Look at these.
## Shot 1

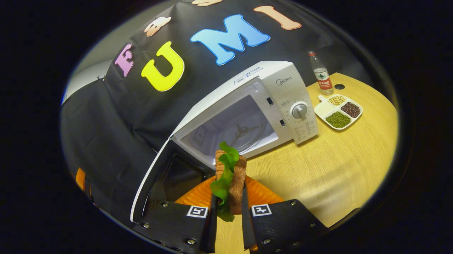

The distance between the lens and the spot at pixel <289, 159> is 28 cm.
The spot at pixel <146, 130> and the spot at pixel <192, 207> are 94 cm apart.
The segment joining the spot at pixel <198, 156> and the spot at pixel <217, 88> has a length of 37 cm.
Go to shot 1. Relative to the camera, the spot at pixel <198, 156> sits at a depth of 35 cm.
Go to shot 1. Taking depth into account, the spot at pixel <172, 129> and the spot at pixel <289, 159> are 73 cm apart.
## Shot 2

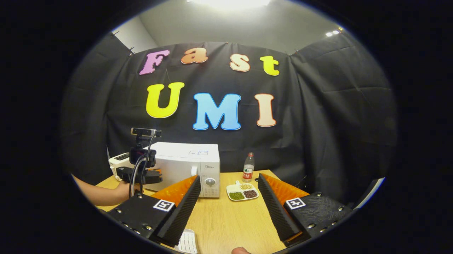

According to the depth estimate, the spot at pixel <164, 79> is 72 cm from the camera.
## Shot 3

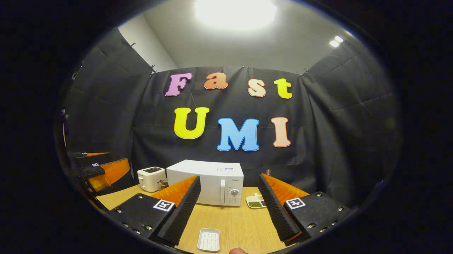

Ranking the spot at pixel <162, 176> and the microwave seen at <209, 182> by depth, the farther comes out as the spot at pixel <162, 176>.
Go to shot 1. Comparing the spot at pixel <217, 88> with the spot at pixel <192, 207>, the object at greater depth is the spot at pixel <217, 88>.
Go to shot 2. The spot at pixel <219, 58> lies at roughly 79 cm from the camera.
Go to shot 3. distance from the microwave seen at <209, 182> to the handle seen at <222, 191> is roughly 9 cm
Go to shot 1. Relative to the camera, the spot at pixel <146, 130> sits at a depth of 75 cm.
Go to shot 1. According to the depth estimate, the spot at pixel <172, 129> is 73 cm from the camera.
